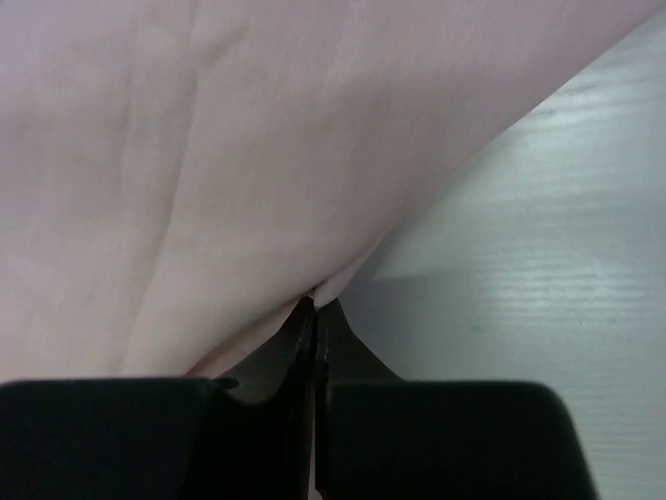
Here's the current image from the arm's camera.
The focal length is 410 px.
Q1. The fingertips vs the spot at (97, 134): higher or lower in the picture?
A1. lower

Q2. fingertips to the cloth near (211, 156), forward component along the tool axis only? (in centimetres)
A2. ~4.1 cm

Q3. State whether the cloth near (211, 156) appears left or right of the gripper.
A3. left

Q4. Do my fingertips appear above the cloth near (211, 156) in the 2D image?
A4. no

